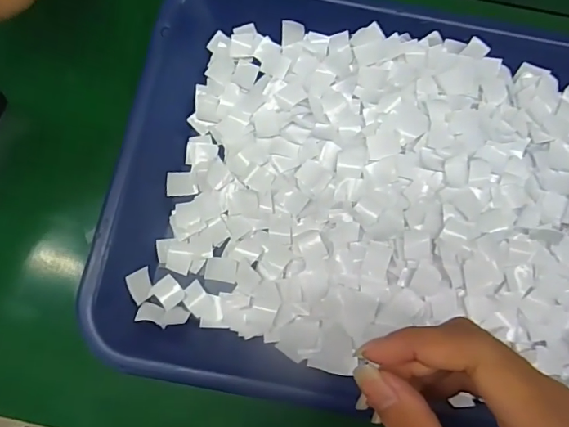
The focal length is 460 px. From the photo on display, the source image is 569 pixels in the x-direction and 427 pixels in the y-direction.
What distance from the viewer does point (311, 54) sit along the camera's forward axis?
0.309m

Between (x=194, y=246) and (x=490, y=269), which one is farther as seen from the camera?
(x=194, y=246)

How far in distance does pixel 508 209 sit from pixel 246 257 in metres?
0.164

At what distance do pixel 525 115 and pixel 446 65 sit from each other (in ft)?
0.203

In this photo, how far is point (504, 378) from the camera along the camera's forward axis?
16.2 centimetres

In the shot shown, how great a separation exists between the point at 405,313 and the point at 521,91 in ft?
0.544

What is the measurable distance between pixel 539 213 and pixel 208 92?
0.230 metres

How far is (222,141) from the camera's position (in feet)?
1.014

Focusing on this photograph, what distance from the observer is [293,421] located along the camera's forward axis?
0.991 ft

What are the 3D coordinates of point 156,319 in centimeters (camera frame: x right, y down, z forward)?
(-7.6, 6.3, 28.4)

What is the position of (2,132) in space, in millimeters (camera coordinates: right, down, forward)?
(-217, -63, 372)

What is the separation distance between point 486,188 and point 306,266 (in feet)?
0.390

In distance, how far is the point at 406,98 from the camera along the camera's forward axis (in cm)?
28.6

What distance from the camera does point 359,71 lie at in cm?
29.8

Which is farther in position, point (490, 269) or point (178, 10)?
point (178, 10)

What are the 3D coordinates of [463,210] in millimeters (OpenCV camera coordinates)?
(107, -2, 269)

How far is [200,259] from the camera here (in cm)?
30.0

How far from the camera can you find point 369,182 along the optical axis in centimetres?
28.1

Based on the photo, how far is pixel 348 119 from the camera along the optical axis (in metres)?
0.297

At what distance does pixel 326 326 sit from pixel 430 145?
5.01 inches
